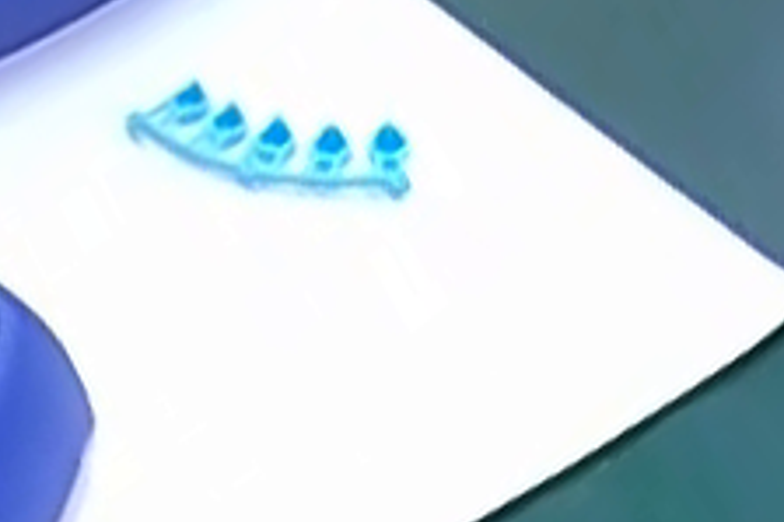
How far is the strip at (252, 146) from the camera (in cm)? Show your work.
Edge pixels: (127, 116), (409, 173)
Actual size ≈ 9.0 cm
Size in pixels = √((409 − 127)² + (173 − 116)²) = 288 px
Focal length ≈ 2070 px
Depth = focal length × actual size / size in pixels = 2070 × 9.0 / 288 = 64.7 cm
